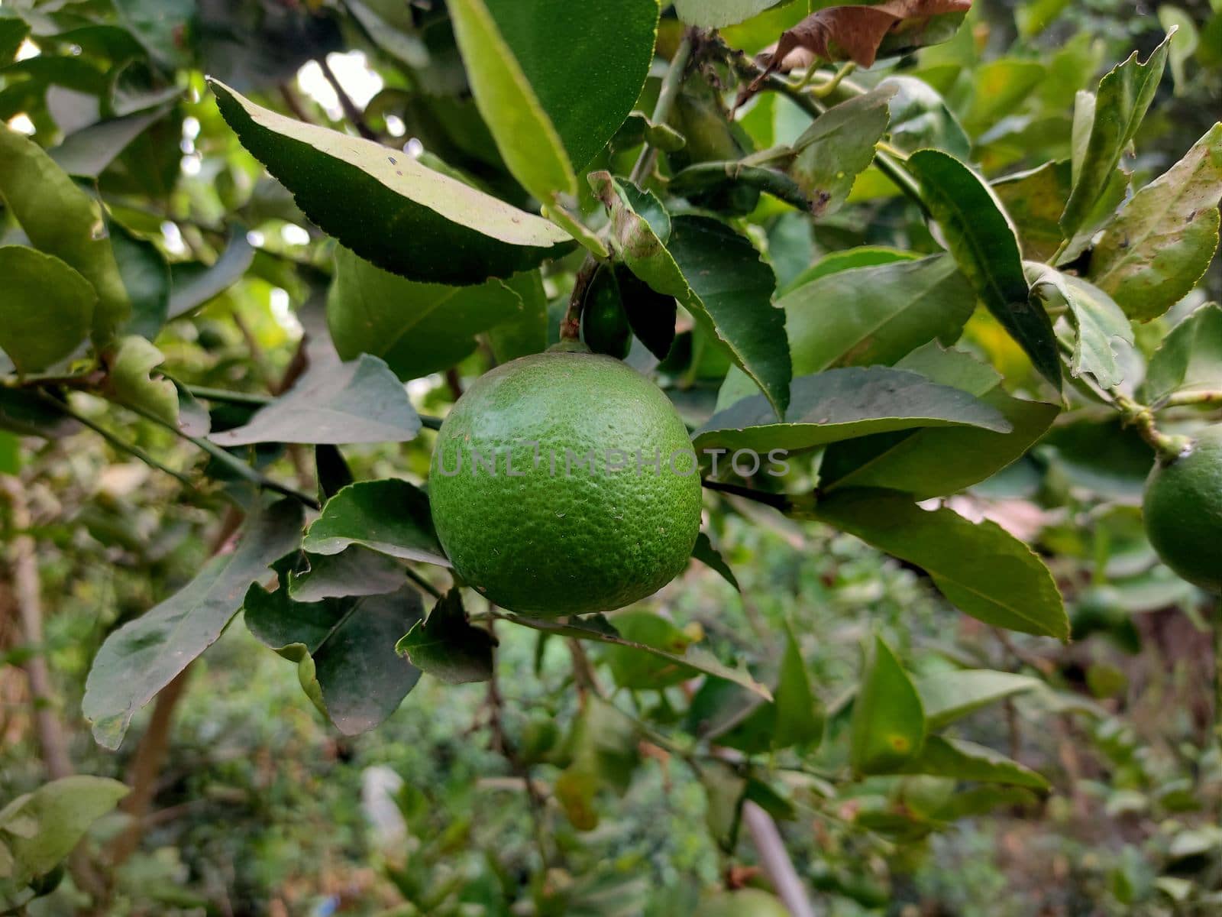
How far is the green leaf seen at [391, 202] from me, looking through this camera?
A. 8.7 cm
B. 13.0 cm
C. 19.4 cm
C
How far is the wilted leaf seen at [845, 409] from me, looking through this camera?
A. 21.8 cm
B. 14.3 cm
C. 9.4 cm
A
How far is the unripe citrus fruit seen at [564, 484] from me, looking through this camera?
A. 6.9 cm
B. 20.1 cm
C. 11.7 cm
B
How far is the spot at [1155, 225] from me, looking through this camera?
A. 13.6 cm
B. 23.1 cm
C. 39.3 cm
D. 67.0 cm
B
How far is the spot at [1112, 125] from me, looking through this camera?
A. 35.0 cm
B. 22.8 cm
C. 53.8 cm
B
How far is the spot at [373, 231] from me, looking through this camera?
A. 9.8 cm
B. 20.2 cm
B
